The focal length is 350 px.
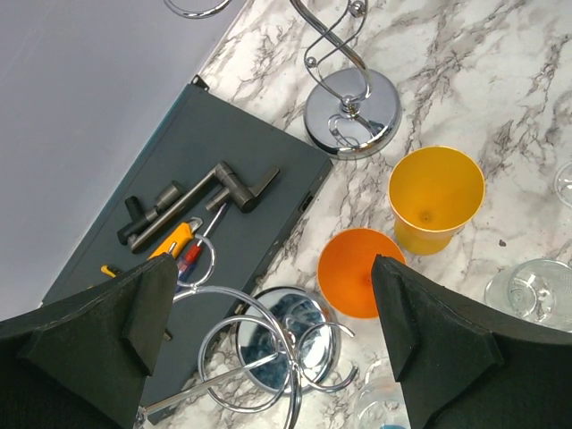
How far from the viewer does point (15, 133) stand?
0.469 metres

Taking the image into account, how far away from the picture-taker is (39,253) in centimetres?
58.5

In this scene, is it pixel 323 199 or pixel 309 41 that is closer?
pixel 323 199

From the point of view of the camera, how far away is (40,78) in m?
0.460

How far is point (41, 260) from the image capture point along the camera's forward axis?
0.595m

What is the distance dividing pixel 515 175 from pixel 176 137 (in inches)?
19.72

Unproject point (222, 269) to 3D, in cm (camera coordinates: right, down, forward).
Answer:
(-9.4, 7.1, 49.5)

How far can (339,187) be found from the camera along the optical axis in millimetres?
520

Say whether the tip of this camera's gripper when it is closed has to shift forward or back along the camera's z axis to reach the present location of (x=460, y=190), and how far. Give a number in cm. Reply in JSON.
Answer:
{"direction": "forward", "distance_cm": 20.3}

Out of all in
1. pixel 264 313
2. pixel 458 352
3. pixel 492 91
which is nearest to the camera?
pixel 458 352

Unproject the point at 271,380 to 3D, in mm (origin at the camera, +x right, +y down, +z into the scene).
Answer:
(-24, 216, 467)

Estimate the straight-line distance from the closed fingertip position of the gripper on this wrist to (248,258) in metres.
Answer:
0.344

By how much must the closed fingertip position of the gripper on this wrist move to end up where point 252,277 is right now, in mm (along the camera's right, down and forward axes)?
(-44, 63, 341)

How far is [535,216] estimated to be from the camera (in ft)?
1.437

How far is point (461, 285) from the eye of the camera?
44.4 centimetres

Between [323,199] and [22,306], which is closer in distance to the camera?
[323,199]

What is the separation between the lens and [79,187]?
0.584 m

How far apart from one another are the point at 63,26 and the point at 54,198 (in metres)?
0.258

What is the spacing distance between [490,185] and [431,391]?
0.445m

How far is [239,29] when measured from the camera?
0.645 m

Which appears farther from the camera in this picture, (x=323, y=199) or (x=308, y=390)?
(x=323, y=199)

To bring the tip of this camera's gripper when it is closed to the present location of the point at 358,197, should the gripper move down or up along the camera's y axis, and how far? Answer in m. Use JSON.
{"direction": "up", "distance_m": 0.050}

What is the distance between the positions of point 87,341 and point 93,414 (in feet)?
0.064

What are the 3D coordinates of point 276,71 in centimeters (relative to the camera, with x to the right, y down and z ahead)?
(-2.1, -25.4, 59.9)

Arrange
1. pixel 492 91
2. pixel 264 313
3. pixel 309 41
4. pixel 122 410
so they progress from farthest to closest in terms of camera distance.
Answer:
pixel 309 41, pixel 492 91, pixel 264 313, pixel 122 410

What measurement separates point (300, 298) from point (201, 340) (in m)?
0.148

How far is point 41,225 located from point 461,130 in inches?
26.11
